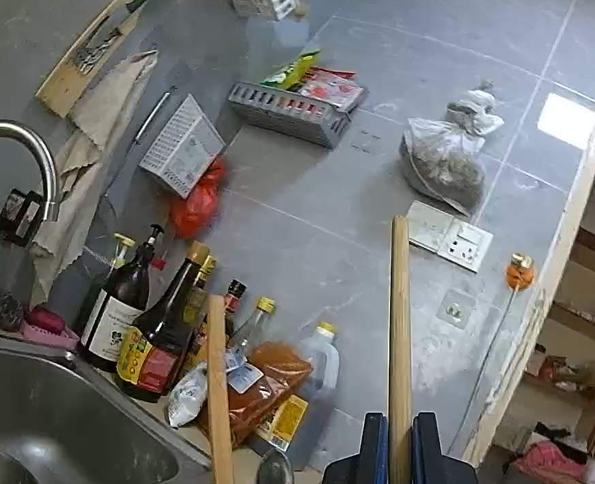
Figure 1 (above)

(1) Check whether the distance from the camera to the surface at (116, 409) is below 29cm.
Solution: No
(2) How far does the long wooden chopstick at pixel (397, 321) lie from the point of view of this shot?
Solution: 13.9cm
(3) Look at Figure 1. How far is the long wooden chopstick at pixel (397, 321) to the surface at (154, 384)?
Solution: 58.4cm
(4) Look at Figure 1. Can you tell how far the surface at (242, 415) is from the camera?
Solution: 60.6cm
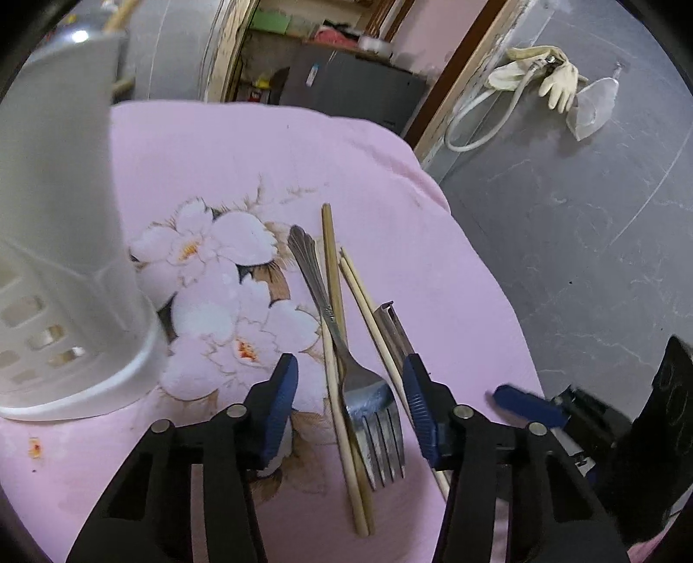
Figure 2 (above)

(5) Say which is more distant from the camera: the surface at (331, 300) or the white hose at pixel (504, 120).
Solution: The white hose at pixel (504, 120)
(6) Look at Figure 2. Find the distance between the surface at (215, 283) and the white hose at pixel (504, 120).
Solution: 89.3cm
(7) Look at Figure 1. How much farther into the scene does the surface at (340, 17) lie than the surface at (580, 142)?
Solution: 29.9cm
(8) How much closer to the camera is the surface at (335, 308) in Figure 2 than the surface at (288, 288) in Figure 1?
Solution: 65.3cm
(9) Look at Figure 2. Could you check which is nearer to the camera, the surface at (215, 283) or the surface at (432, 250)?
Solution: The surface at (215, 283)
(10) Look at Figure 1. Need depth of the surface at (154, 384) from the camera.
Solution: 62.1cm
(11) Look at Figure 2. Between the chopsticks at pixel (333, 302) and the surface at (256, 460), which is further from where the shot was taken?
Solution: The chopsticks at pixel (333, 302)
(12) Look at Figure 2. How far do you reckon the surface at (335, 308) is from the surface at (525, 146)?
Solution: 83.8cm
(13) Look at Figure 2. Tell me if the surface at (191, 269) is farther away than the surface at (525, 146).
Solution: No
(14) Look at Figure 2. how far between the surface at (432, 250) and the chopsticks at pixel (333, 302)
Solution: 12.5cm
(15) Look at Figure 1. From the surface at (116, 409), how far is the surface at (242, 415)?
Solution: 19.8cm
